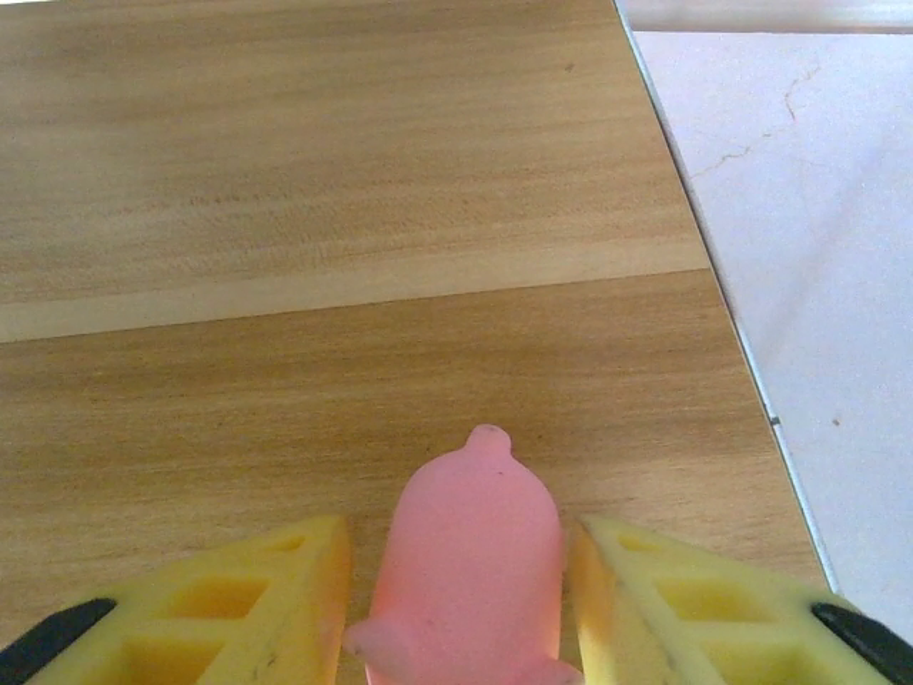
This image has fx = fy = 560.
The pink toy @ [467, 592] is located 1.9 cm from the end effector's fingertips.
